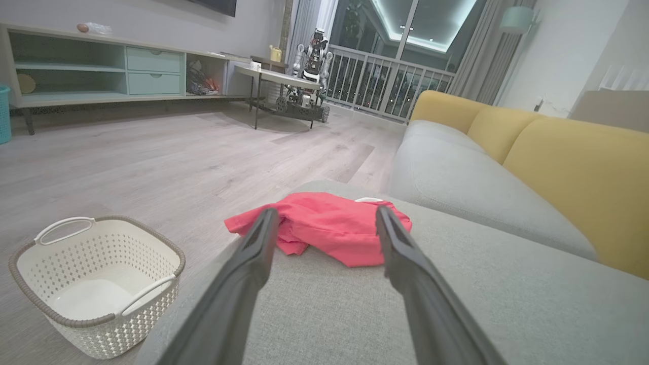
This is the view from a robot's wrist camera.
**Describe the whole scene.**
This is a living room with a pale wood floor, seen from just behind a gripper's two dark fingers. A crumpled red cloth lies on a grey cushioned surface in front of the gripper, with a white basket on the floor to the left. A low cabinet stands along the far wall, and a robot-like machine is near the large windows at the back.

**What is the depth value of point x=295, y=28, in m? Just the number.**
3.36

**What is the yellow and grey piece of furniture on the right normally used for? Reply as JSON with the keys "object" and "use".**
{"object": "sofa", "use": "sitting or lounging on"}

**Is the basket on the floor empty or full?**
The basket on the floor is empty.

